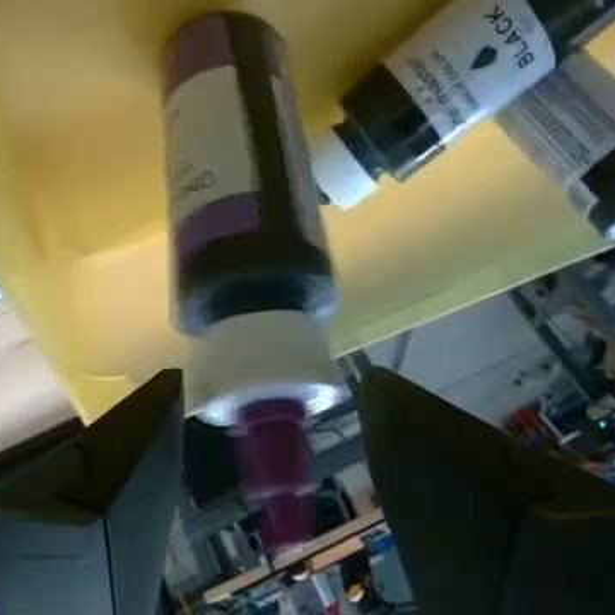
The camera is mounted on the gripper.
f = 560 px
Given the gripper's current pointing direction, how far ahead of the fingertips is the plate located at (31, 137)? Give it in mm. 61 millimetres
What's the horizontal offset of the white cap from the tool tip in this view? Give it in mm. 4 millimetres to the left
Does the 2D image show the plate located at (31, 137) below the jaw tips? no
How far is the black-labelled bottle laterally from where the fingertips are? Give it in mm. 54 millimetres to the right
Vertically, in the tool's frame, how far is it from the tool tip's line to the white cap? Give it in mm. 10 millimetres up
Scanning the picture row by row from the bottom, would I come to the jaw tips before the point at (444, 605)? no
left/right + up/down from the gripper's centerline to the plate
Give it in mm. 64 millimetres to the left, 45 millimetres up
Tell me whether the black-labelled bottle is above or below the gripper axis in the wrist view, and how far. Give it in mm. 60 millimetres up
